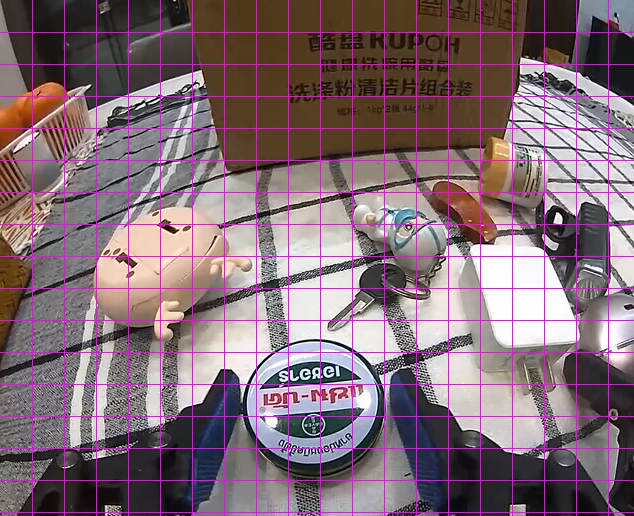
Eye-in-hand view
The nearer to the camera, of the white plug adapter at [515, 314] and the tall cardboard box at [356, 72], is the white plug adapter.
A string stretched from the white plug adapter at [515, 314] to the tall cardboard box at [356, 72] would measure 0.169 m.
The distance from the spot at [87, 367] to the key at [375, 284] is 0.151 m.
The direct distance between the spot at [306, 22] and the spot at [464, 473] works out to 0.219 m.
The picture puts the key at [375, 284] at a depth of 0.151 m.
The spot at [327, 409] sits 0.099 m from the camera.
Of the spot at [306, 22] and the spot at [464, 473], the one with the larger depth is the spot at [306, 22].
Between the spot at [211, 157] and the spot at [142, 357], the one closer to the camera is the spot at [142, 357].
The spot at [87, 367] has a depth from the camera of 0.132 m.
